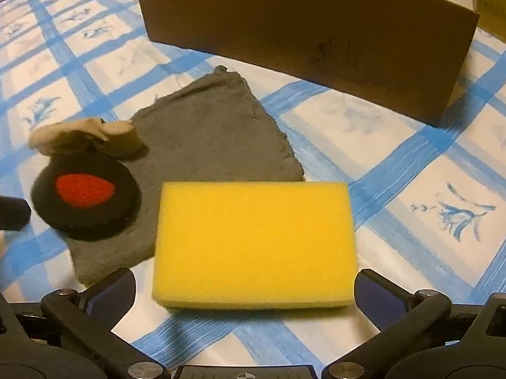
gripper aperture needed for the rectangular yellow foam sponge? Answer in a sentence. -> To grasp the rectangular yellow foam sponge, the gripper must open about 2.6 inches.
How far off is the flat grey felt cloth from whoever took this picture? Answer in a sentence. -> From the viewpoint of this photo, the flat grey felt cloth is 10.6 inches away.
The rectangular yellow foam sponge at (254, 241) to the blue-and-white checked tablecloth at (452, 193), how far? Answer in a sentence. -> distance from the rectangular yellow foam sponge to the blue-and-white checked tablecloth is roughly 6.5 inches
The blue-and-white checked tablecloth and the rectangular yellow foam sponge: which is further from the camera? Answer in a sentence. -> Of the two, the blue-and-white checked tablecloth and the rectangular yellow foam sponge, the farther is the blue-and-white checked tablecloth.
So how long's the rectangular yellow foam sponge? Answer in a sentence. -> The real-world length of the rectangular yellow foam sponge comes to approximately 4.3 inches.
